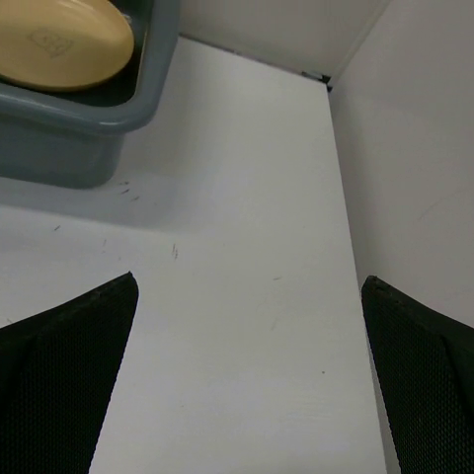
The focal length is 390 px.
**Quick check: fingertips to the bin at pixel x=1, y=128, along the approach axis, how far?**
Roughly 0.180 meters ahead of the tips.

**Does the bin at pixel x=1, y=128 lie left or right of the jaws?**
Hmm, left.

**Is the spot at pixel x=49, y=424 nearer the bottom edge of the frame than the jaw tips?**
Yes.

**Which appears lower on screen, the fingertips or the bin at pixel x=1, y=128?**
The fingertips are lower in the camera image.

